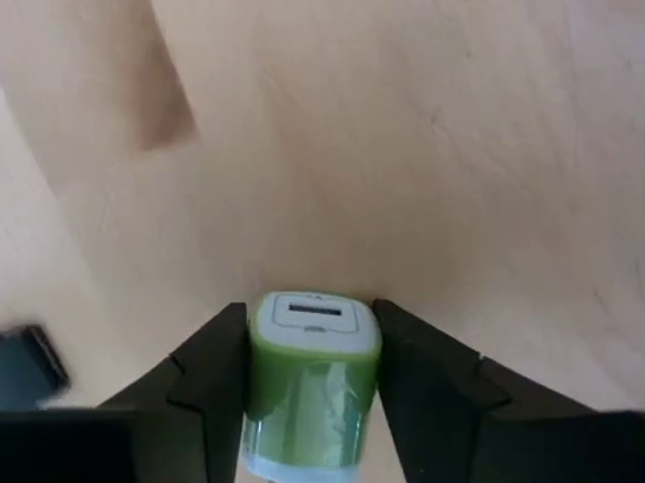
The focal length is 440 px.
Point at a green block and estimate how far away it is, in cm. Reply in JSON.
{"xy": [312, 382], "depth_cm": 8.3}
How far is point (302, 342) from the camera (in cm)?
8.4
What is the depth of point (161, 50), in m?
0.09
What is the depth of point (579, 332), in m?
0.10
